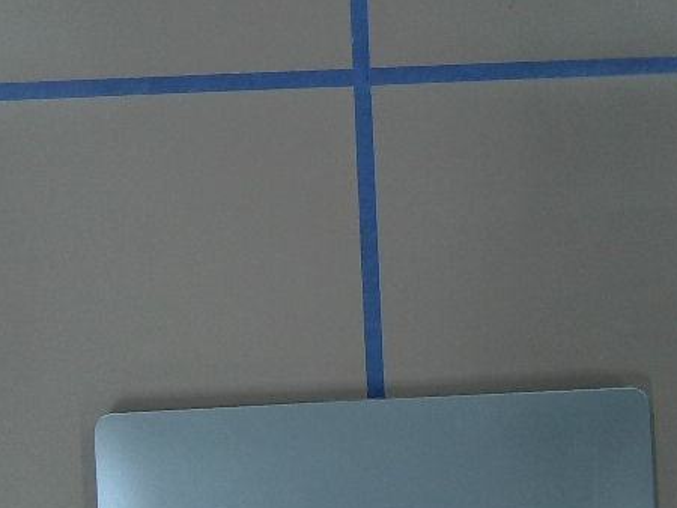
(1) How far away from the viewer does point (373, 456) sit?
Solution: 37.8 centimetres.
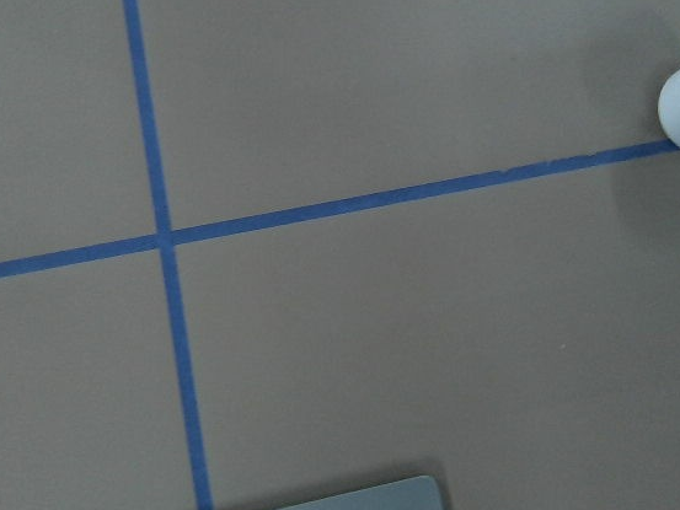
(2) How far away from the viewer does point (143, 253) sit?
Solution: 37.8 centimetres.
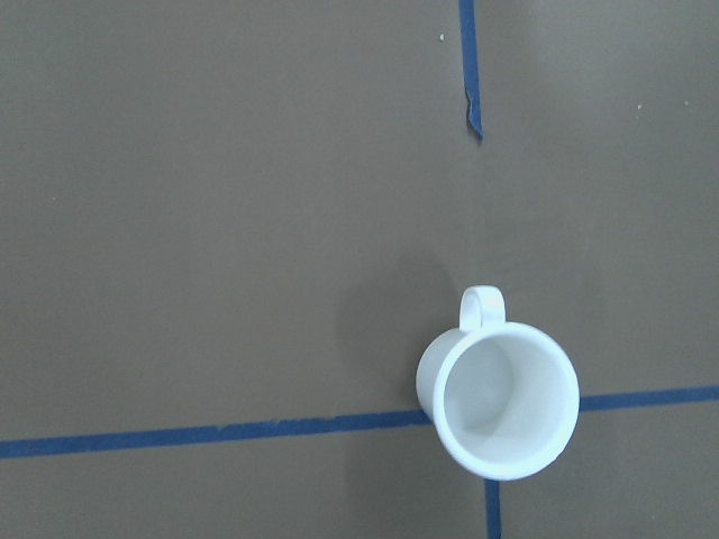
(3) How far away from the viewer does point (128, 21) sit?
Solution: 31.3 centimetres.
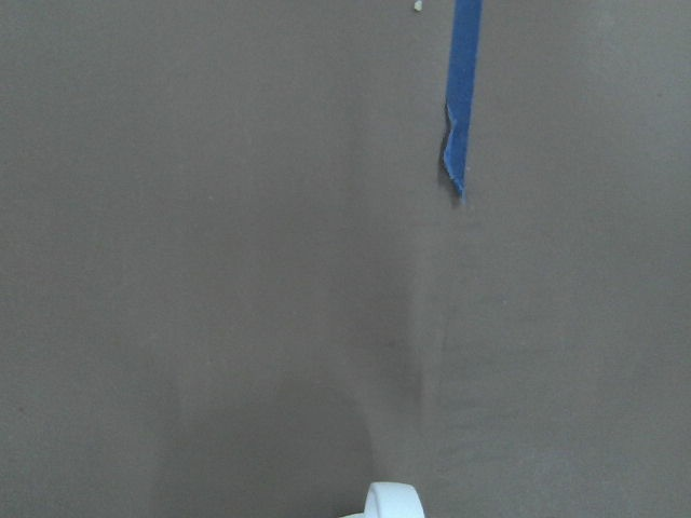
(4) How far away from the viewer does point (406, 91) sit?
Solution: 16.4 centimetres.
